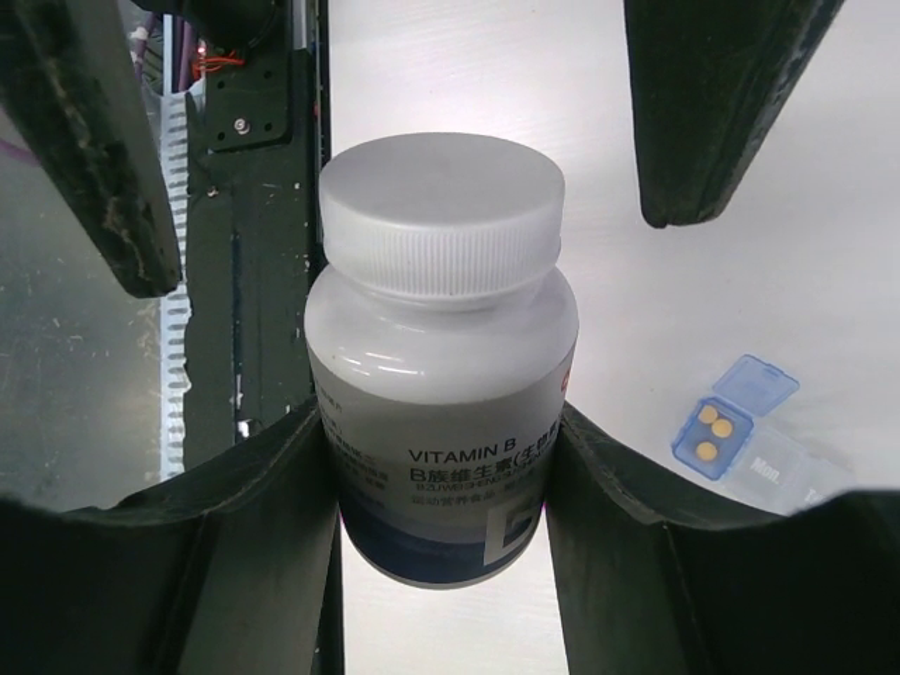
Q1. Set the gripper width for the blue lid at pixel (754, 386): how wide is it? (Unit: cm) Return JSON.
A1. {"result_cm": 2.8}

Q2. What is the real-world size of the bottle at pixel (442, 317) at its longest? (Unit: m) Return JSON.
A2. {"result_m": 0.091}

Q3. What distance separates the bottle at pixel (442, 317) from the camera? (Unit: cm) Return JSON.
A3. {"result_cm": 8.2}

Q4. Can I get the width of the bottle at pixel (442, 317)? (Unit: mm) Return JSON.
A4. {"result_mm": 44}

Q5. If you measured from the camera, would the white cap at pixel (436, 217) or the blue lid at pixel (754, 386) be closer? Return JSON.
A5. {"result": "white cap"}

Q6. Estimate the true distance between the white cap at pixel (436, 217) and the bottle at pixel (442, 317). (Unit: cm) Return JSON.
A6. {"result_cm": 1.5}

